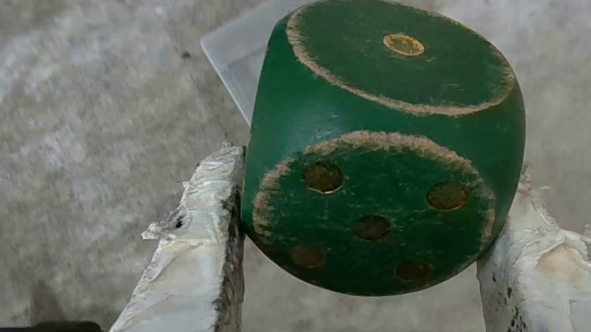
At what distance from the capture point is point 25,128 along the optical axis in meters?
0.72

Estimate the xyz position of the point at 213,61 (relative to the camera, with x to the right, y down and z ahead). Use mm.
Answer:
(-118, -150, 716)

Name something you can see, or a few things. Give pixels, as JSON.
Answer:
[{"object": "dark green die", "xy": [383, 144]}]

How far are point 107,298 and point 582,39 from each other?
2.443 ft

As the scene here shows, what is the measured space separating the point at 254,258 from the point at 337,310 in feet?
0.41

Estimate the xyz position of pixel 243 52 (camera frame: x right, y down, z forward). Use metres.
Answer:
(-0.074, -0.164, 0.719)

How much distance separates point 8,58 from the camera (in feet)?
2.49

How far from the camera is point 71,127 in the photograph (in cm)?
71.5

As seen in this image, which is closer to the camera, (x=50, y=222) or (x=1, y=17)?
(x=50, y=222)

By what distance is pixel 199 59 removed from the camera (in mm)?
724

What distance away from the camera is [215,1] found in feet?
2.45

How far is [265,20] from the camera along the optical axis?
2.354ft

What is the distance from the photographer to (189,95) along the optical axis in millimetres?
710

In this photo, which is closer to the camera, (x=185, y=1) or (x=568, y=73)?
(x=568, y=73)

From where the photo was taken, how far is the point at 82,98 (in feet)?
2.38

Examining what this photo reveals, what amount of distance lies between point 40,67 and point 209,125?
28.1 centimetres

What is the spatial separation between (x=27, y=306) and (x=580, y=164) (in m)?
0.76
